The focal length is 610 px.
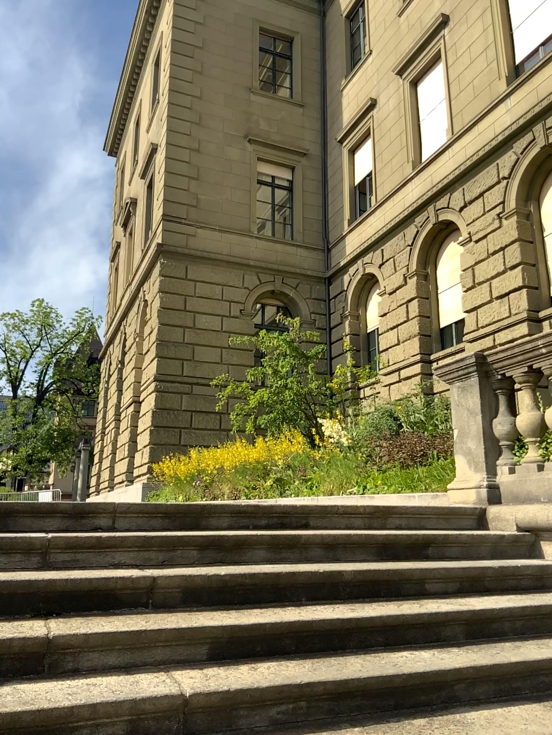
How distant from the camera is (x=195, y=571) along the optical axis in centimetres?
264

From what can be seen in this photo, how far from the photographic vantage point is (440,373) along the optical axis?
4824 mm

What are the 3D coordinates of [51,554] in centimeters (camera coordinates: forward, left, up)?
(268, 98, -85)

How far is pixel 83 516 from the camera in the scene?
3.06m

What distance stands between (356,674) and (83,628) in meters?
0.99

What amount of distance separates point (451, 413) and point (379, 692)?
2.80 meters

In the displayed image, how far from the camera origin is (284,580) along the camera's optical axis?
2.80 m

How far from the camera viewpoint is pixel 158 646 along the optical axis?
2.19 m

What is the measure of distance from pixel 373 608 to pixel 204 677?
935mm

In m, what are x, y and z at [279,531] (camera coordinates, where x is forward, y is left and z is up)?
(3.23, -0.02, -0.91)

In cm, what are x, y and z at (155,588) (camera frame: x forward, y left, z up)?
(255, 50, -96)

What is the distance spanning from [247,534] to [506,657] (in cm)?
130

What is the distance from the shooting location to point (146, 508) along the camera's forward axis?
3227 mm

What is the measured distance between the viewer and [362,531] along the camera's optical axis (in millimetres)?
3420

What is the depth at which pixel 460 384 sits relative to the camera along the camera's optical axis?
4.62m

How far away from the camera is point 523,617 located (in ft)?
9.28
